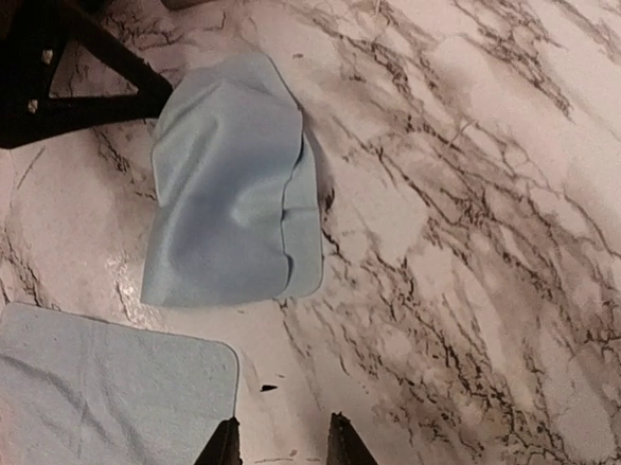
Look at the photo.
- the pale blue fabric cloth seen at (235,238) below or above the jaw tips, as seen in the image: Above
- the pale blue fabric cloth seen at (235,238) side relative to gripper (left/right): Left
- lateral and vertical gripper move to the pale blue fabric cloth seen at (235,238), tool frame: 17 mm left, 32 mm up
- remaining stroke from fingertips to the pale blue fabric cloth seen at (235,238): 65 mm
